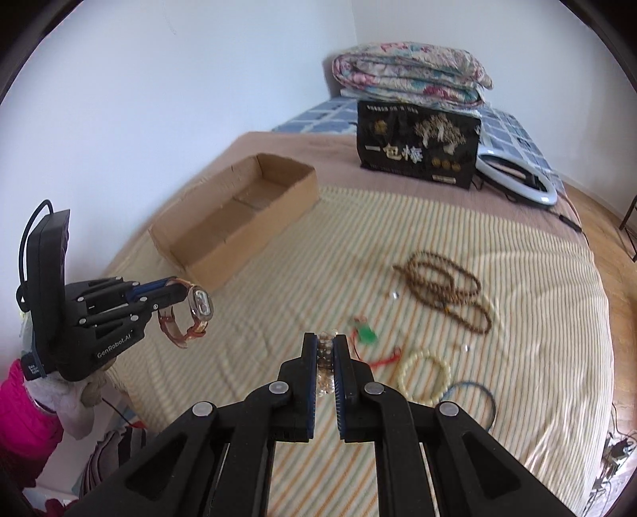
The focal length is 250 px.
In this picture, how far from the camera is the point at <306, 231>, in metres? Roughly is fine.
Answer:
0.36 m.
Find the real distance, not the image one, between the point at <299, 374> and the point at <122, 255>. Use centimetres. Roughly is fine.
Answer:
55 cm.
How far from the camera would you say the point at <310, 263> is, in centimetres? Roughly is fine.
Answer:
32 cm.
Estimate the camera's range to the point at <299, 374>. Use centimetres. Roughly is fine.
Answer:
8 cm.
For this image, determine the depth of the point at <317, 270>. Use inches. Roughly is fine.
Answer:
12 in.
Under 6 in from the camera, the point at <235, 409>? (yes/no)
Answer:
Yes.
